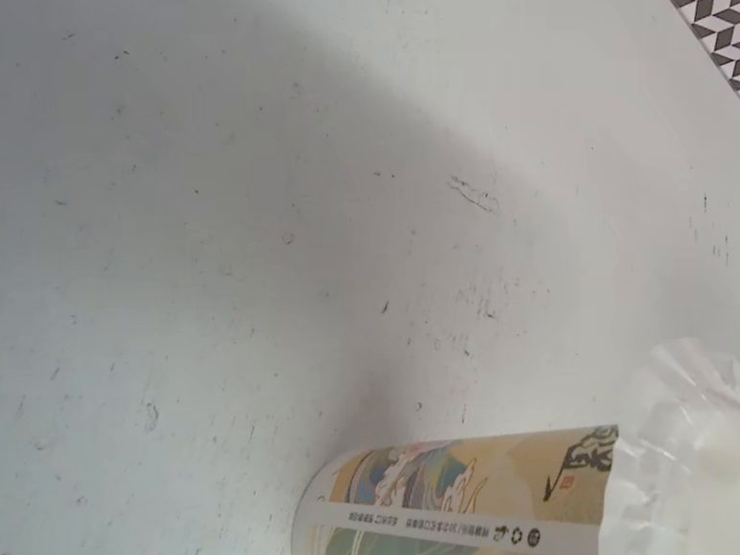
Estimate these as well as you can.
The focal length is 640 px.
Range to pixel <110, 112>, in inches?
10.2 inches.
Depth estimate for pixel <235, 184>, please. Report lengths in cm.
28.7 centimeters.
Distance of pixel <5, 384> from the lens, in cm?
23.5 centimeters.
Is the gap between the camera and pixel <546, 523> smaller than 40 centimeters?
Yes.
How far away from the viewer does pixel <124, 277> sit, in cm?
25.8 centimeters.
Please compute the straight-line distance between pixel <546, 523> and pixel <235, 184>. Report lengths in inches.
7.2 inches.
